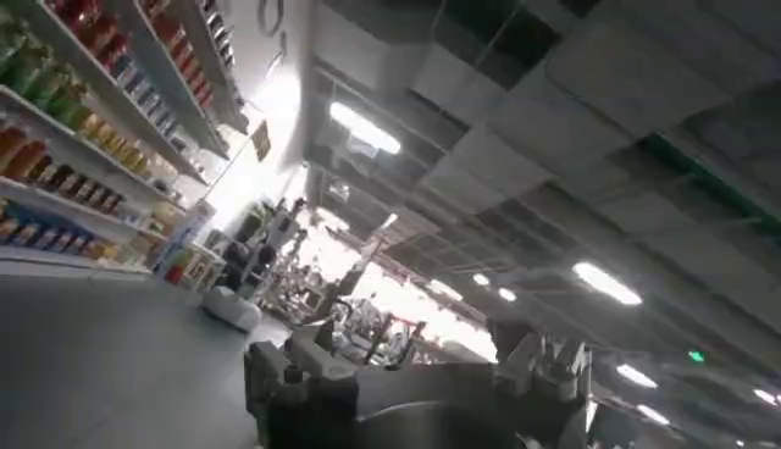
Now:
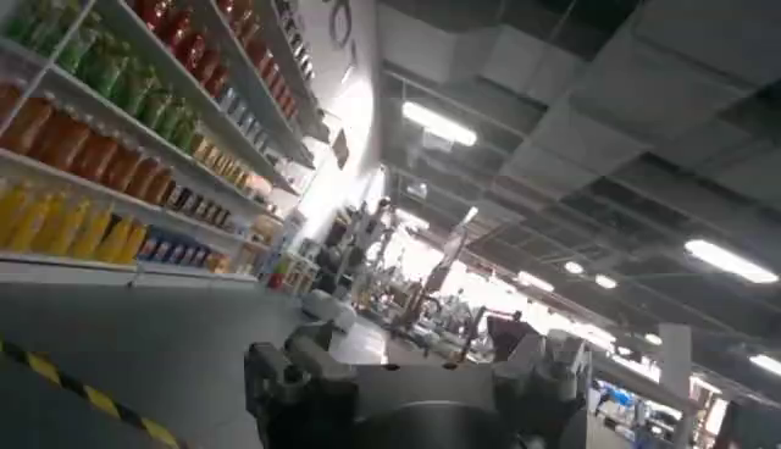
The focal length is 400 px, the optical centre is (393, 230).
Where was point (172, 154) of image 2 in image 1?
[48, 126]
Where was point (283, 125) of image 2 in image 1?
[195, 109]
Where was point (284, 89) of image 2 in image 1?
[199, 72]
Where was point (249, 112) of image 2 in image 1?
[154, 92]
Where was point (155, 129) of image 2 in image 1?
[25, 96]
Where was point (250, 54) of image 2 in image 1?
[158, 28]
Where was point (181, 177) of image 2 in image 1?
[59, 153]
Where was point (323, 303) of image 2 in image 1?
[227, 301]
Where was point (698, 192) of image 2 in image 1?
[588, 221]
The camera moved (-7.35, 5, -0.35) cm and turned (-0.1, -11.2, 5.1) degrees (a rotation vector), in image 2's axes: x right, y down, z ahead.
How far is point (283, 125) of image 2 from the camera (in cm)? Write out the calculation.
In image 1: (195, 109)
Lens distortion: small
With the camera's turn undone = (195, 109) rotated by (0.1, 11.2, -5.1) degrees = (276, 131)
Parallax in x = 276 − 283 = -7 px, too small to triangulate
Estimated depth ≈ 313.7 cm
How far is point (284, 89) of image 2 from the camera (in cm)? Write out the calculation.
In image 1: (199, 72)
Lens distortion: small
With the camera's turn undone = (199, 72) rotated by (0.1, 11.2, -5.1) degrees = (276, 96)
Parallax in x = 276 − 284 = -8 px, too small to triangulate
Estimated depth ≈ 298.1 cm
